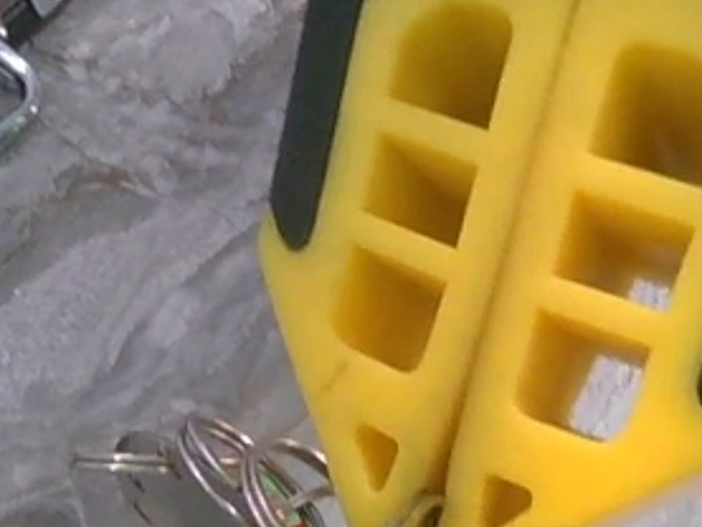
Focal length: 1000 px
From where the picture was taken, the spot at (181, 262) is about 35.4 centimetres away.
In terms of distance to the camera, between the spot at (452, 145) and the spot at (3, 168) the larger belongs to the spot at (3, 168).
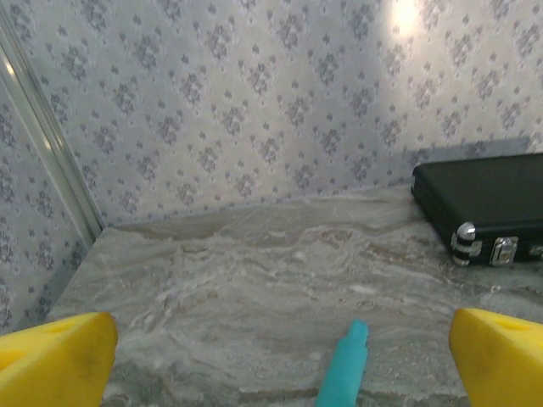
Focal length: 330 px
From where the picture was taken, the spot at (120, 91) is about 55.7 centimetres away.
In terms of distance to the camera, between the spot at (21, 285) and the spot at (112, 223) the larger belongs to the spot at (112, 223).
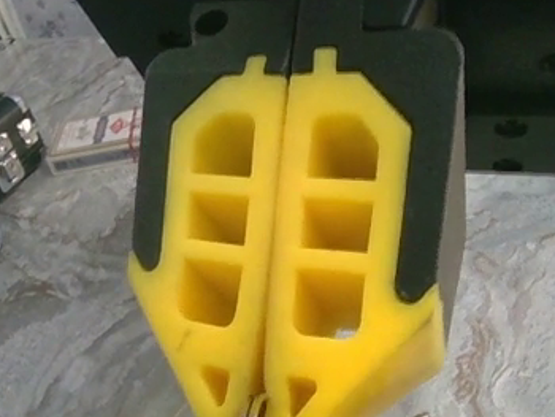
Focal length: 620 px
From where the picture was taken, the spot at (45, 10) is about 83.1 centimetres away.
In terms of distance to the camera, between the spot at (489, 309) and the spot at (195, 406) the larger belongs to the spot at (489, 309).
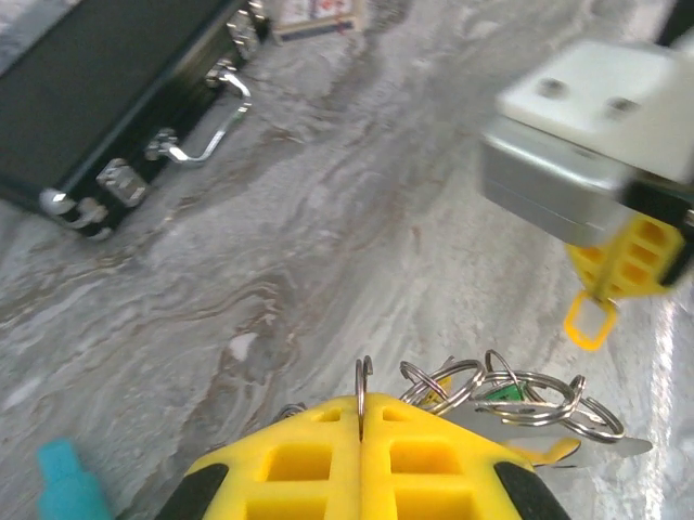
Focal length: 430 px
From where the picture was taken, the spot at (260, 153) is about 38.8 centimetres away.
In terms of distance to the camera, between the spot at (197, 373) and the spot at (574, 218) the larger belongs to the spot at (197, 373).
